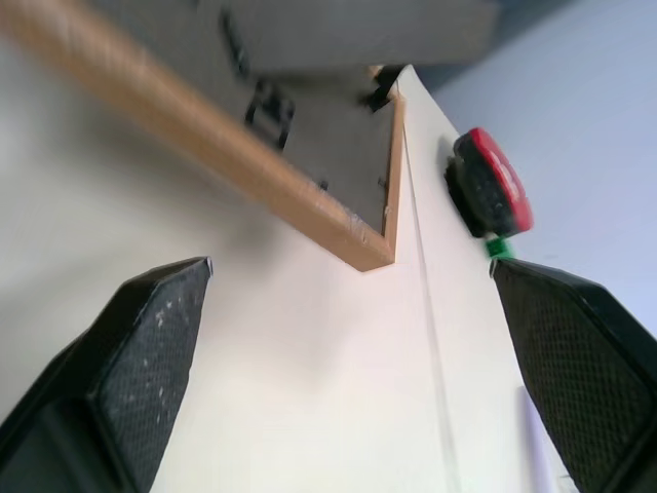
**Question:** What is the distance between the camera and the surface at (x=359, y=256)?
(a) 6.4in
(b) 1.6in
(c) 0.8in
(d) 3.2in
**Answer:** (a)

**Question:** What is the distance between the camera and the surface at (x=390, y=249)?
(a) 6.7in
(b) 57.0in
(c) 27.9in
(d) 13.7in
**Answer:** (a)

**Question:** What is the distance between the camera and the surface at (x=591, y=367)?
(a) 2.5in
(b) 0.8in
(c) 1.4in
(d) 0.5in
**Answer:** (a)

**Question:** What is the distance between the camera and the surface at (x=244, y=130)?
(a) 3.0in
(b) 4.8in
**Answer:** (b)

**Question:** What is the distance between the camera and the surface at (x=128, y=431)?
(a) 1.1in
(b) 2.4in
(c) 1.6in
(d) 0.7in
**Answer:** (b)

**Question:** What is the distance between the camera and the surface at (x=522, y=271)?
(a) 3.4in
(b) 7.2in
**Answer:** (a)

